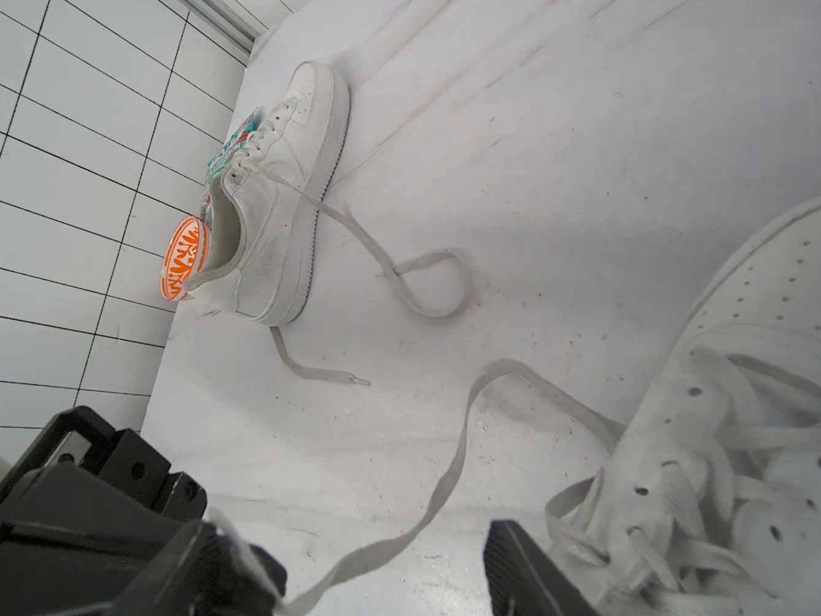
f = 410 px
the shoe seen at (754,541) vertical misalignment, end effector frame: 22mm down
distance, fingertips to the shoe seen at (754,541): 120mm
